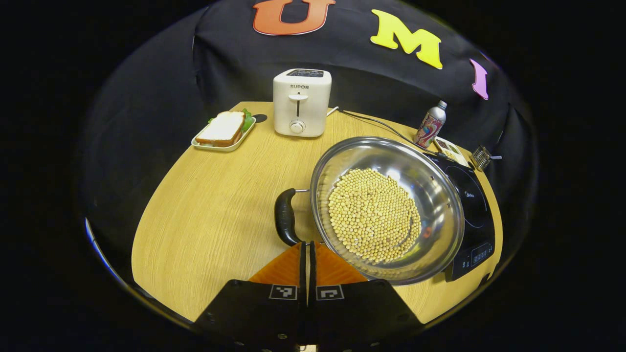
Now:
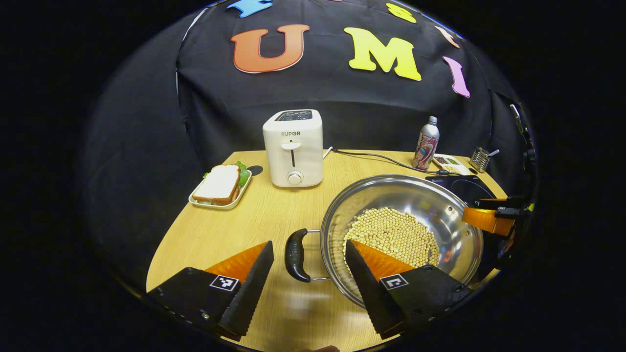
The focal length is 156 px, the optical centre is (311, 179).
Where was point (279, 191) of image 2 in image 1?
[280, 139]
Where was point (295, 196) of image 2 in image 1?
[294, 144]
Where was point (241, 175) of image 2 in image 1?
[246, 121]
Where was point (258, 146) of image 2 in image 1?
[266, 99]
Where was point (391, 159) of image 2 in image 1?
[394, 129]
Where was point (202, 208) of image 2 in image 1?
[203, 150]
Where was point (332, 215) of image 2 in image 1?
[325, 164]
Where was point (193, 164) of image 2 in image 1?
[200, 114]
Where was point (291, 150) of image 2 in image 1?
[297, 101]
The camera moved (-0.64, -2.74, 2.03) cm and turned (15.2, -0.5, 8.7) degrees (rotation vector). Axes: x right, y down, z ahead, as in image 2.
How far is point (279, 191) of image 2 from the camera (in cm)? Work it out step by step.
Same point in image 1: (280, 139)
Lens distortion: too large to triangulate
Depth ≈ 32.6 cm
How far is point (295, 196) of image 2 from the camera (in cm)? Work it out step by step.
Same point in image 1: (294, 144)
Lens distortion: small
Without the rotation = (294, 144) rotated by (-15.2, 0.5, -8.7) degrees = (294, 189)
Shift in y = 189 - 196 = -7 px, too small to triangulate
Depth ≈ 31.4 cm
